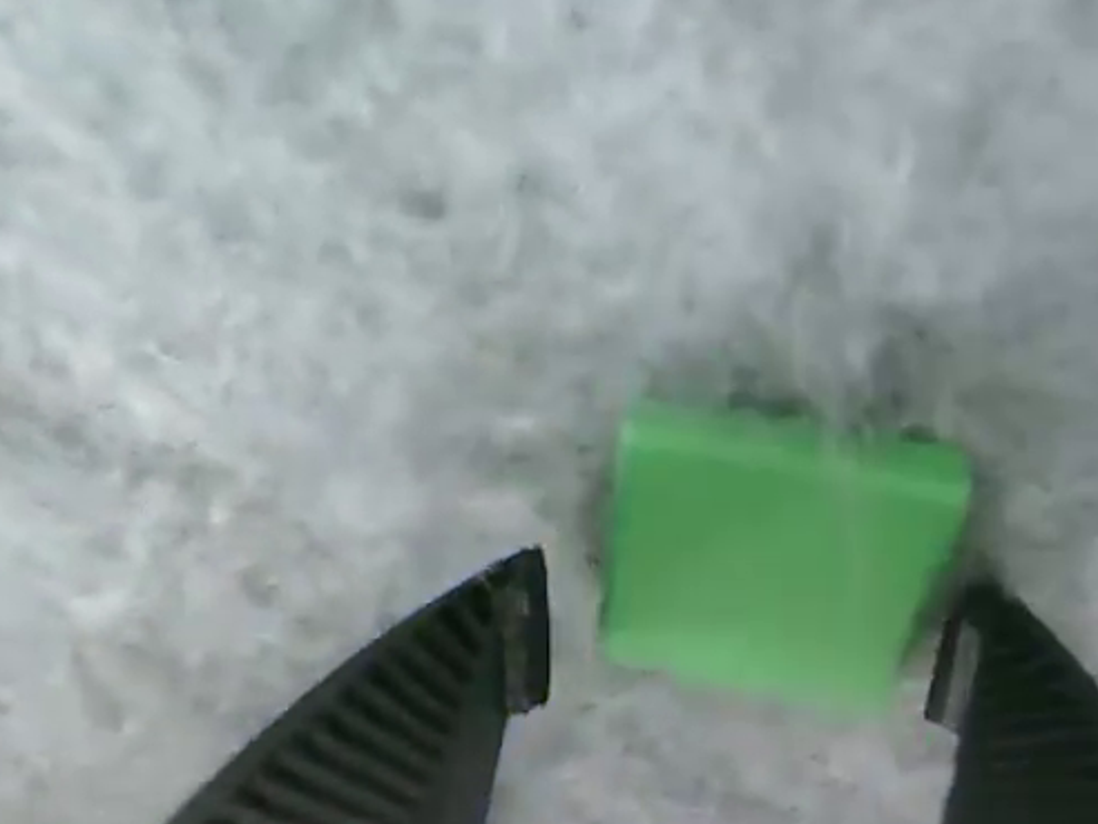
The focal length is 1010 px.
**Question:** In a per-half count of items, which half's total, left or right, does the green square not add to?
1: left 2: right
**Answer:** 1

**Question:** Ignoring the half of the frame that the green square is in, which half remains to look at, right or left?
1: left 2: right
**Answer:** 1

